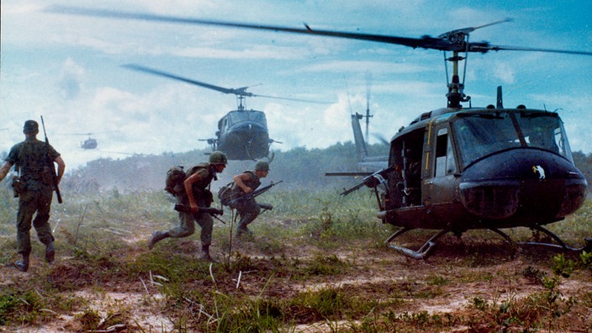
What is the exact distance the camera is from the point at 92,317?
357 centimetres

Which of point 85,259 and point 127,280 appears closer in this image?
point 127,280

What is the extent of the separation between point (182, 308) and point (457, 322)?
2.26 metres

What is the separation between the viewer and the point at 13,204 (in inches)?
522

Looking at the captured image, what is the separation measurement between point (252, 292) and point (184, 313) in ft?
3.12

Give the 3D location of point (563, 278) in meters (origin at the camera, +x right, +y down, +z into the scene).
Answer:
(2.72, 1.14, 4.45)

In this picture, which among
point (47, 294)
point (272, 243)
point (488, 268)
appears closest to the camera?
point (47, 294)

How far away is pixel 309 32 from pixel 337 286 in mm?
2988

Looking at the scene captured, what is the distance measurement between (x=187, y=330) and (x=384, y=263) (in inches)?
140

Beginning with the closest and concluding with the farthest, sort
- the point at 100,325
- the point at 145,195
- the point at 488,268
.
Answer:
the point at 100,325 → the point at 488,268 → the point at 145,195

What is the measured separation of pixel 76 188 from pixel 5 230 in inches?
652

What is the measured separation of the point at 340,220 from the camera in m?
10.4

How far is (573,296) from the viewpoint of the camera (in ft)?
12.2

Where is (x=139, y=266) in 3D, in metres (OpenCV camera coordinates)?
(-1.95, 1.25, 5.44)

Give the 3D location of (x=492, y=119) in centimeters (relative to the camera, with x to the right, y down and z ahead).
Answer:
(264, -63, 588)

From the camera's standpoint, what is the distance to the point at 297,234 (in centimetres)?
911

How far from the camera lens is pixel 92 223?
34.5ft

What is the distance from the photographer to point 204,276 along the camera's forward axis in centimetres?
493

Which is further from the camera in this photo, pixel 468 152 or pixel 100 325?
pixel 468 152

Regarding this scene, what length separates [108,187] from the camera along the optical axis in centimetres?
3509

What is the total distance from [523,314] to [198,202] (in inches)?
181

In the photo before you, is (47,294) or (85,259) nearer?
(47,294)

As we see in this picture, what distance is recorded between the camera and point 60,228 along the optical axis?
994 centimetres
